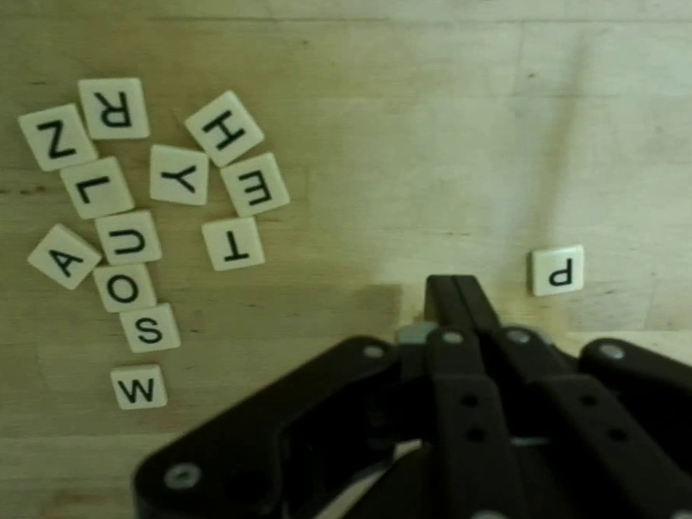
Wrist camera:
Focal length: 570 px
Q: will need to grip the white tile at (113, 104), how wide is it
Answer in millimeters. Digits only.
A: 19
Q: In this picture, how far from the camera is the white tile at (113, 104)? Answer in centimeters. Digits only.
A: 17.8
